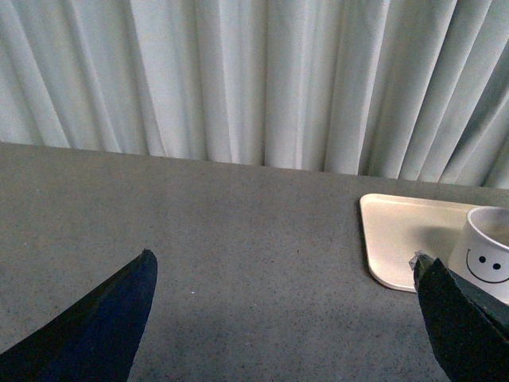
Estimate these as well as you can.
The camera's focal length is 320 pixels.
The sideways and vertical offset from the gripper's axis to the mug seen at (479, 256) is 10.0 inches right and 6.9 inches down.
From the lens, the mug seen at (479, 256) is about 14.4 inches away.
